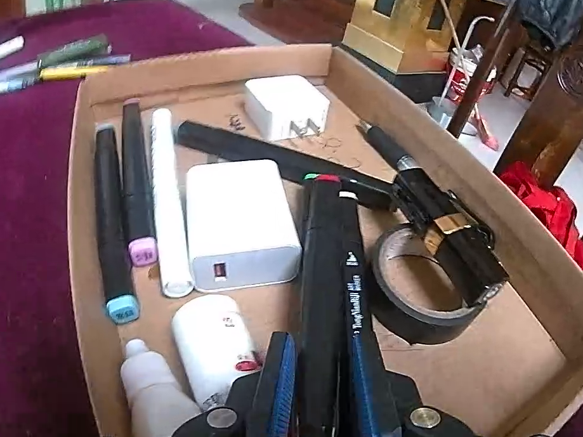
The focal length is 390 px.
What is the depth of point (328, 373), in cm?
11.6
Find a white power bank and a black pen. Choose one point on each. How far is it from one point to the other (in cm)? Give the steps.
White power bank: at (240, 217), depth ≈ 16.6 cm
Black pen: at (393, 148), depth ≈ 25.5 cm
Gap in the image plane ≈ 9.8 cm
Depth gap = 25.5 - 16.6 = 8.9 cm
Straight-line distance = sqrt(gap in the image plane^2 + depth gap^2) = sqrt(9.8^2 + 8.9^2) = 13.2 cm
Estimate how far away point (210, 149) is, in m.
0.230
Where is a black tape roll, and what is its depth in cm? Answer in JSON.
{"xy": [417, 280], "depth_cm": 19.1}
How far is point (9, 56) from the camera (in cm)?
31.4
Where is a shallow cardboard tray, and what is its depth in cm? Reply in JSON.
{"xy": [531, 231], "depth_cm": 18.7}
